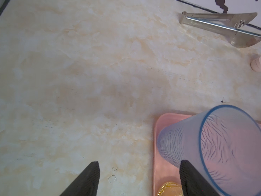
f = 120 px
Q: How far must I push the gripper forward so the fingertips line up with the blue tumbler at [224, 147]?
A: 6 centimetres
Q: lateral delta fingertips to the blue tumbler at [224, 147]
A: 12 centimetres right
